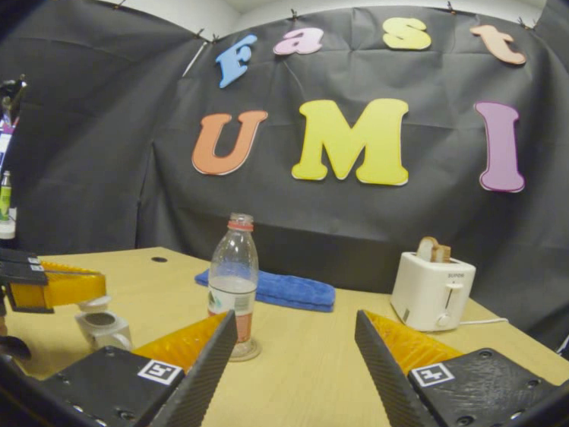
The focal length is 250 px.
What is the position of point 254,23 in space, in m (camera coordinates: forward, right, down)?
(1.172, -0.238, -1.445)

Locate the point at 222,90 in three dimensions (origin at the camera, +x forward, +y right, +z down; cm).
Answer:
(106.8, -32.0, -69.4)

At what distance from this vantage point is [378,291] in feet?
2.11

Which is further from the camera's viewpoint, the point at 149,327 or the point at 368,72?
the point at 368,72

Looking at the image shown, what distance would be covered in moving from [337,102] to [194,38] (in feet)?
4.79

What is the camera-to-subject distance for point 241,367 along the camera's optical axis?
272 millimetres

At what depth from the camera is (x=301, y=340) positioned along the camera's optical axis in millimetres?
369

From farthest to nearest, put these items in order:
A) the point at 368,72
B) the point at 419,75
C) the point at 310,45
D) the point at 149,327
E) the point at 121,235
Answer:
the point at 121,235, the point at 310,45, the point at 368,72, the point at 419,75, the point at 149,327

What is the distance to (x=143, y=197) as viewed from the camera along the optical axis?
112.3 centimetres

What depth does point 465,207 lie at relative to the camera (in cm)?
51.6

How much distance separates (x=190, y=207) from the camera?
98.9 cm

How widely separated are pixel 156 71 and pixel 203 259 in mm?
1293

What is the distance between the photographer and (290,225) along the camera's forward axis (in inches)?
29.82

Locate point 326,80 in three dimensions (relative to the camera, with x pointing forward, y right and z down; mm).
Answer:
(783, 148, -564)

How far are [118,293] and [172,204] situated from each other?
0.70 meters

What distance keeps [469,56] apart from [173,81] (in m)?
1.60

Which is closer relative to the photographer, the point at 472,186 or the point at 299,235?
the point at 472,186

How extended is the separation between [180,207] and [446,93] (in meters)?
1.14

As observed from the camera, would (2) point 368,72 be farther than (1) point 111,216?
No

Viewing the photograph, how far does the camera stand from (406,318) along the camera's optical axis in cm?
40.3

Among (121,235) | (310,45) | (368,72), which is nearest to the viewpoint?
(368,72)

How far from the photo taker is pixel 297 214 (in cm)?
75.4

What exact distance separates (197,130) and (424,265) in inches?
44.17
